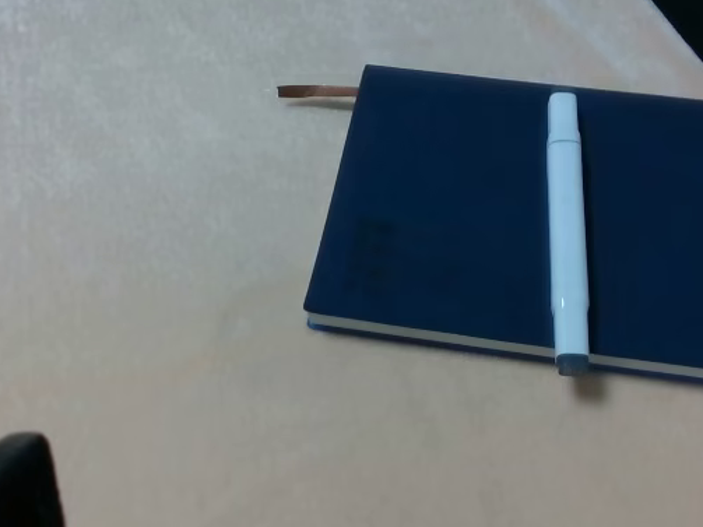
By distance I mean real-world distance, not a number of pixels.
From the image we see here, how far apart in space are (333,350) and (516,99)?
16.2cm

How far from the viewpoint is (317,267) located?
0.38 metres

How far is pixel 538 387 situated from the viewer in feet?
1.18

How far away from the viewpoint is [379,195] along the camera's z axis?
402 mm

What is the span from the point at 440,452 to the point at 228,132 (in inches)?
8.02

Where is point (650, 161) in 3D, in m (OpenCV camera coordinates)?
(0.144, -0.049, 0.407)

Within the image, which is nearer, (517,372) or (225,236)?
(517,372)

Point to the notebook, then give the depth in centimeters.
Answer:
[440,217], 39.4 centimeters

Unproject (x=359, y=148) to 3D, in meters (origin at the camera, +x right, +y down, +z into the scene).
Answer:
(0.004, -0.056, 0.419)

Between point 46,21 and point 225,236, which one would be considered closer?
point 225,236

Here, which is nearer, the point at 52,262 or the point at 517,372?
the point at 517,372

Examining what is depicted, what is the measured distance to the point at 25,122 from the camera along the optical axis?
45.8cm

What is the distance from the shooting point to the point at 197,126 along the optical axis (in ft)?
1.48

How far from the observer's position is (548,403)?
0.36 meters

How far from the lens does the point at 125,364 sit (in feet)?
1.24

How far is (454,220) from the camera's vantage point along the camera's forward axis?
0.39 meters

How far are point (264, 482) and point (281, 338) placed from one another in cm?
6.5

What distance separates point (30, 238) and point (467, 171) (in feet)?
0.70

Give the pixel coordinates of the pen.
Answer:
(565, 231)
